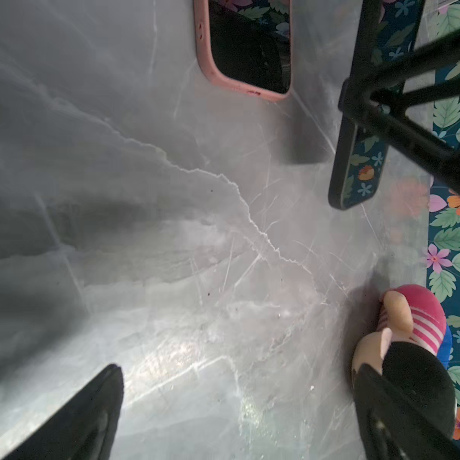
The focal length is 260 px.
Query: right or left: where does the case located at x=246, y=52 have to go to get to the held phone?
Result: right
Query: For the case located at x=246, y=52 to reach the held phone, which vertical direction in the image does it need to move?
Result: down
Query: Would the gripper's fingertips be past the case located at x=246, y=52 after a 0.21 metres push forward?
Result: yes
